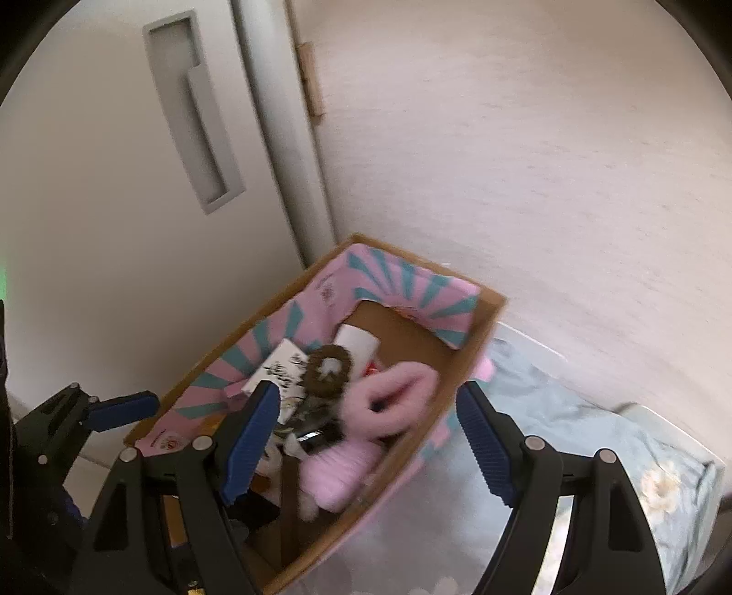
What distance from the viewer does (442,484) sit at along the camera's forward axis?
24.9 cm

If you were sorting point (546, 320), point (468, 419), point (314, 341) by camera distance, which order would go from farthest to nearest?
point (314, 341), point (546, 320), point (468, 419)

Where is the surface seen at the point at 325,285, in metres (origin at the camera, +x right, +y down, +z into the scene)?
(-0.042, -0.028, 0.308)

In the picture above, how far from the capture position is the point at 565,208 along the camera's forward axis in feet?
0.482

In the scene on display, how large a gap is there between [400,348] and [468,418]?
0.813 feet

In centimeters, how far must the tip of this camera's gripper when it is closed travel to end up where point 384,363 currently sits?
20.6

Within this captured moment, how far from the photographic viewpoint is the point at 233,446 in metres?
0.069

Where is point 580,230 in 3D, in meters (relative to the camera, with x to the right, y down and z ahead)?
(0.152, -0.056, 0.147)

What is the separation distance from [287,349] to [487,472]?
24.0 cm

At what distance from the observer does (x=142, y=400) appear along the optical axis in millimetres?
151

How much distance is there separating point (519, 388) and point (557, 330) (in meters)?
0.106

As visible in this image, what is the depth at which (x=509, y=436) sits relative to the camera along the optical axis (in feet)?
0.239

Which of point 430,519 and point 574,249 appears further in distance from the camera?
point 430,519

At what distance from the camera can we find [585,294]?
0.561 feet

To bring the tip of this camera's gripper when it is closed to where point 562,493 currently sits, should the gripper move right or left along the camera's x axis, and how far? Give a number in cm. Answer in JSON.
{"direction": "right", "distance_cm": 6.0}

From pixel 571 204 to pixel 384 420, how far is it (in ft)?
0.743

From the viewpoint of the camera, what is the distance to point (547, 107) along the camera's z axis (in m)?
0.110

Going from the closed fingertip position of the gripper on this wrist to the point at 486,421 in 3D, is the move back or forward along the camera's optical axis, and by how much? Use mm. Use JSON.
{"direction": "back", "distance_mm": 47}

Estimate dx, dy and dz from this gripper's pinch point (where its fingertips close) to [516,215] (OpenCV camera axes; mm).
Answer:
(116, -109, 54)

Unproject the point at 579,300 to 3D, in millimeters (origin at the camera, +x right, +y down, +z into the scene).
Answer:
(176, -9, 178)

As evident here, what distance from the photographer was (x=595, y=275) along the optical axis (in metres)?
0.156

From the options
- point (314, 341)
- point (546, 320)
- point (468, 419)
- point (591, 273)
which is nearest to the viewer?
point (468, 419)

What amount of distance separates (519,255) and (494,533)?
0.281m

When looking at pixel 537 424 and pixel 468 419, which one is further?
pixel 537 424

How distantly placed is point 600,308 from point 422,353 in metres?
0.212

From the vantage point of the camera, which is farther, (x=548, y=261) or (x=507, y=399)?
(x=507, y=399)

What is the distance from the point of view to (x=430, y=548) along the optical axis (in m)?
0.206
